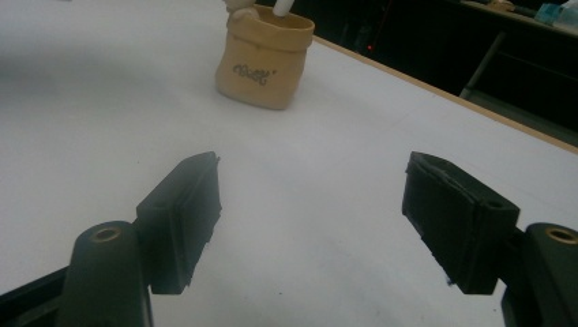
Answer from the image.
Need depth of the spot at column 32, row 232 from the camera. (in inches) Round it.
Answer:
It's roughly 6 in from the lens.
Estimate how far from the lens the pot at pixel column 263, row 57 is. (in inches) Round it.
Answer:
Around 10 in.
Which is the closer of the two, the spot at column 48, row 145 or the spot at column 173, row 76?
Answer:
The nearer one is the spot at column 48, row 145.
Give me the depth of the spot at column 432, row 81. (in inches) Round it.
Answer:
62 in or so.
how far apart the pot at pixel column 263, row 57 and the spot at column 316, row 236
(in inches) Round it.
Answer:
Approximately 6 in.
